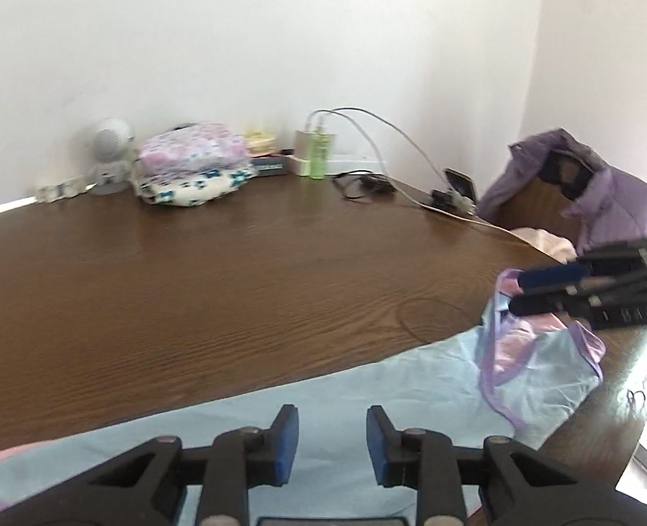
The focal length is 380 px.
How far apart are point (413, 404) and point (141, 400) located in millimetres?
177

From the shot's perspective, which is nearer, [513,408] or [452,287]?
[513,408]

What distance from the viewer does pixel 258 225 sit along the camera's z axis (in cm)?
48.7

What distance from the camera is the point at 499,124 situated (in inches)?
45.86

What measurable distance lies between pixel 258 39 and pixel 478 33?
69.0 centimetres

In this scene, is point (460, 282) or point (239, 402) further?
point (460, 282)

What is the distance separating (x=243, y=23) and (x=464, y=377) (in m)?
0.736

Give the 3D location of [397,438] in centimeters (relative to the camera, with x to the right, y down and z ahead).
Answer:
(2.2, 5.0, 10.1)

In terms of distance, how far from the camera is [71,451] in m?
0.160

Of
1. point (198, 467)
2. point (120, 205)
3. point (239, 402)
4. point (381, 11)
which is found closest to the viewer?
point (198, 467)

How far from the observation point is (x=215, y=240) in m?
0.434

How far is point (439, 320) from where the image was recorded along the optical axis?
0.332 metres

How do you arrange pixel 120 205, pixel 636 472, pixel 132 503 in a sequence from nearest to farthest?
pixel 132 503 → pixel 120 205 → pixel 636 472

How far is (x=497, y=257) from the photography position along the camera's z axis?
49.2 cm

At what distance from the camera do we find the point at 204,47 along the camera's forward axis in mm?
631

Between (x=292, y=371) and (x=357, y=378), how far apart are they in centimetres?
4.5

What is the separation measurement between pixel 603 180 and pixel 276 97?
0.780 meters

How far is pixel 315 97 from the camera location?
0.805m

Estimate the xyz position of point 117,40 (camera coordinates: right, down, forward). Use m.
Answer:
(-0.368, -0.421, 0.531)

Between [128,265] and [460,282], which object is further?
[460,282]

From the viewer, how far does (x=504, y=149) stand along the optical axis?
48.79 inches

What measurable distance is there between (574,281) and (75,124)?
75.9 centimetres

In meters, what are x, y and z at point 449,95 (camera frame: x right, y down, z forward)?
(0.358, -0.503, 0.998)
